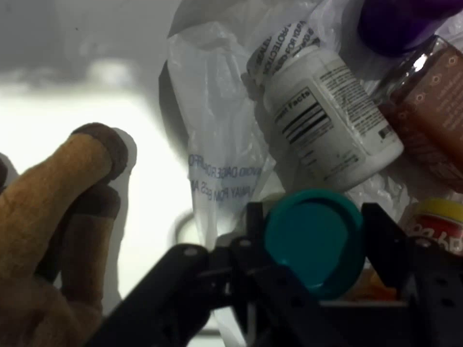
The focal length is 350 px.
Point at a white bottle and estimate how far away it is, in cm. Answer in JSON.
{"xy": [334, 126], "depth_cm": 16.4}
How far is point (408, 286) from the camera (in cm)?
10.5
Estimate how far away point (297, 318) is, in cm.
8.1
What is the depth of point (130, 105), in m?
0.217
